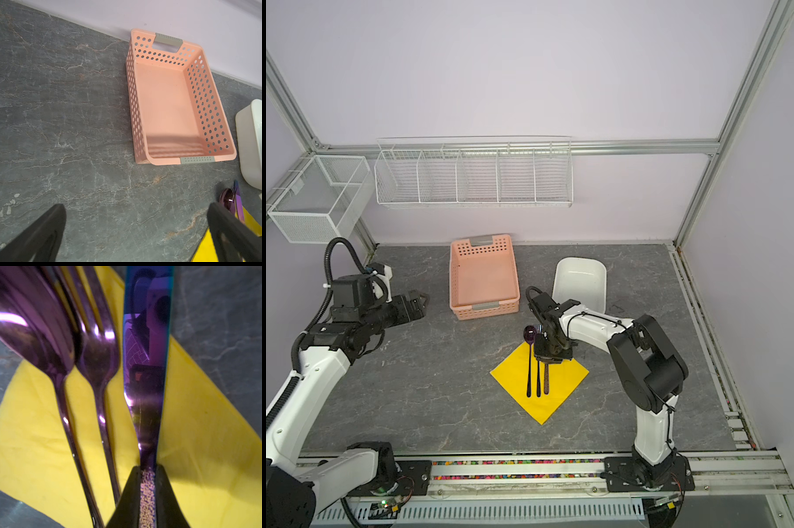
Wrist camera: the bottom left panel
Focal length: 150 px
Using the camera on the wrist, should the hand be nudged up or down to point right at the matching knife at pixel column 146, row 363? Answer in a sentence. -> Go up.
